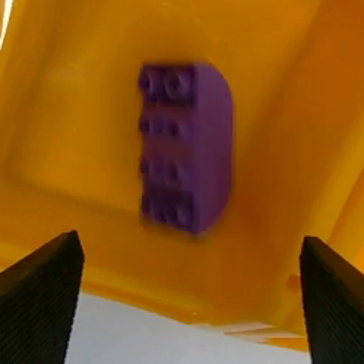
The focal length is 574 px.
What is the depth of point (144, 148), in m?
0.229
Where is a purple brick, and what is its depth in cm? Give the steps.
Pixel: (186, 148)
Edges: (186, 63), (186, 233)
Size in the image = 233 - 63 = 170 px
Actual size: about 6.5 cm
Depth = focal length * actual size / size in the image = 574 * 6.5 / 170 = 21.9 cm
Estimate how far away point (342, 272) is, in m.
0.117
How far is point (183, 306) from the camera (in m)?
0.220
